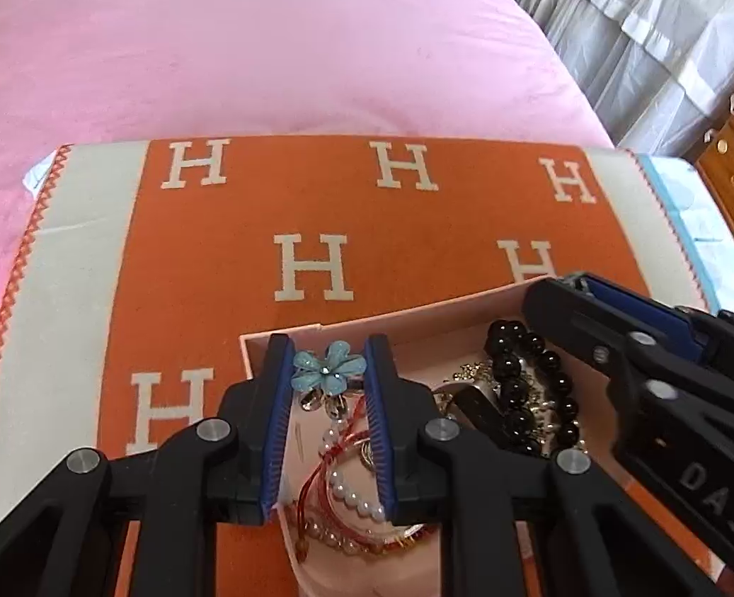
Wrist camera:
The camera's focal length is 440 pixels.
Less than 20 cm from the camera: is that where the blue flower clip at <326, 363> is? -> yep
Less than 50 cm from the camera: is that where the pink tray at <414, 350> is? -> yep
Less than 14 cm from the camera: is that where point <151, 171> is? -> nope
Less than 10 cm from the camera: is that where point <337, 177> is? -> nope
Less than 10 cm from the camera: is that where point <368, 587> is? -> nope
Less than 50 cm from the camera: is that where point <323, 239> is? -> yep
